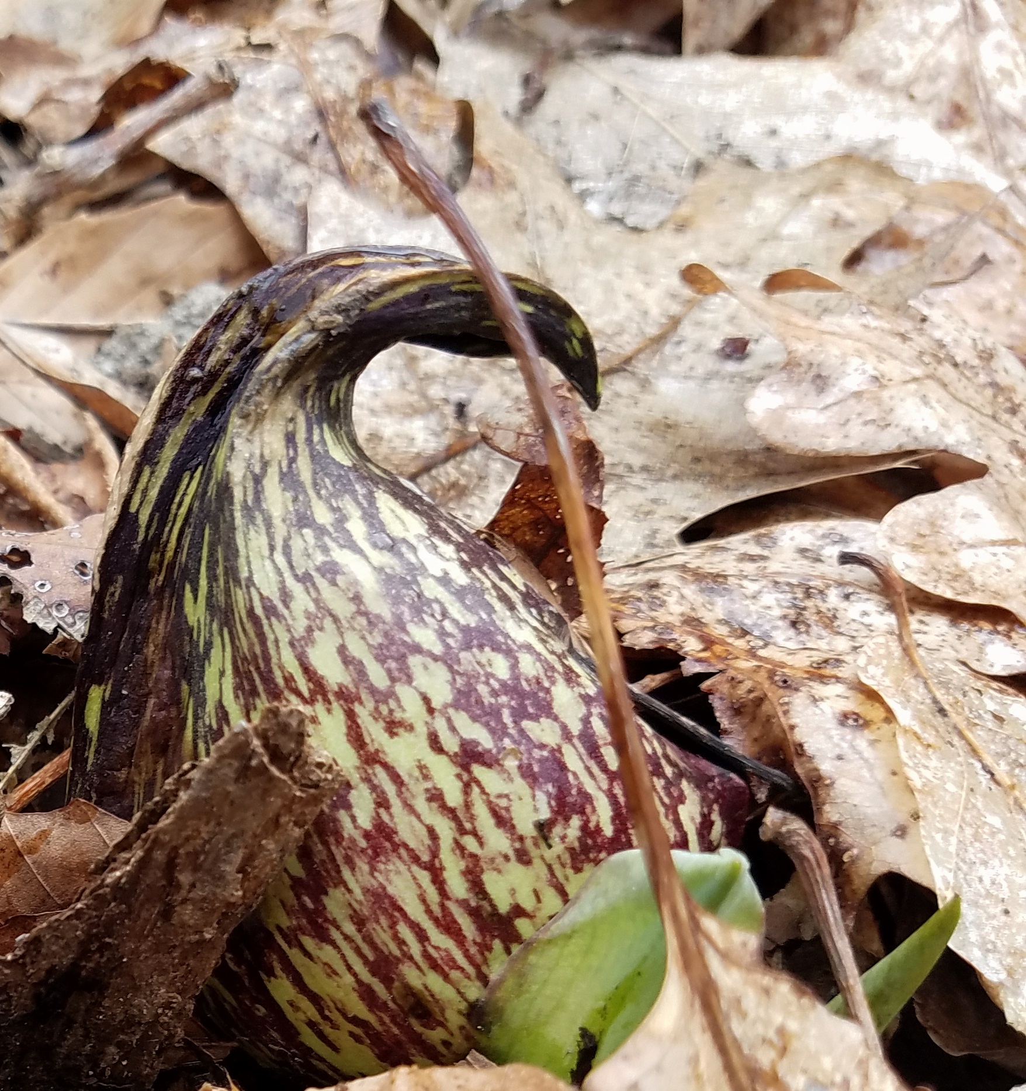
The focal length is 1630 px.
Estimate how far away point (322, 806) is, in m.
0.163
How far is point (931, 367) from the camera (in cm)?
26.2
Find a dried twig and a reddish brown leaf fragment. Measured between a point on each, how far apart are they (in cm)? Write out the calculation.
Dried twig: at (822, 910), depth ≈ 17.6 cm
Reddish brown leaf fragment: at (542, 500), depth ≈ 22.8 cm
Gap in the image plane ≈ 5.4 cm
Depth gap = 22.8 − 17.6 = 5.2 cm
Straight-line distance = √(gap in the image plane² + depth gap²) = √(5.4² + 5.2²) = 7.5 cm
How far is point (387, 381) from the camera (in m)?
0.277
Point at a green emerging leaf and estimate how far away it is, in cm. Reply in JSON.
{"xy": [601, 962], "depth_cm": 16.3}
